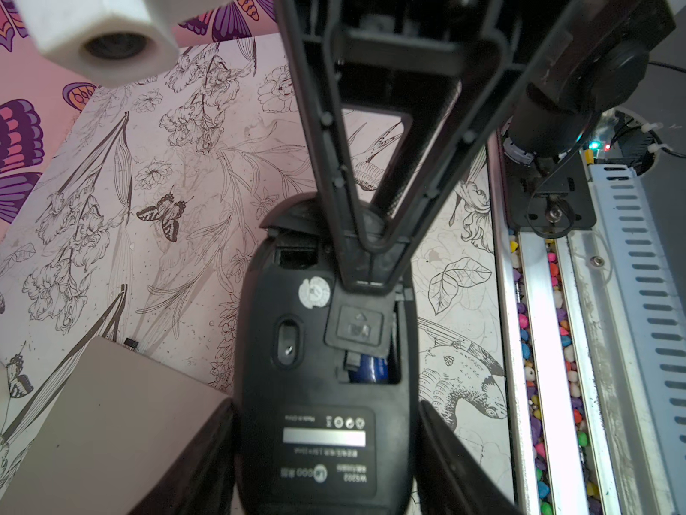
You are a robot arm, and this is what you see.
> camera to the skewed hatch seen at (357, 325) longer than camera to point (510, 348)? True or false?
False
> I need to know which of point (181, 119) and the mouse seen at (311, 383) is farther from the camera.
Point (181, 119)
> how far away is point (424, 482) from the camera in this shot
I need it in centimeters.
8.9 centimeters
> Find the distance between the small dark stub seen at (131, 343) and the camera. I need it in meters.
0.311 meters
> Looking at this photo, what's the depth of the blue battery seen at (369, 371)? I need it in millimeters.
83 millimeters
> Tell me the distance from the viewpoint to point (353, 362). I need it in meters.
0.082 meters
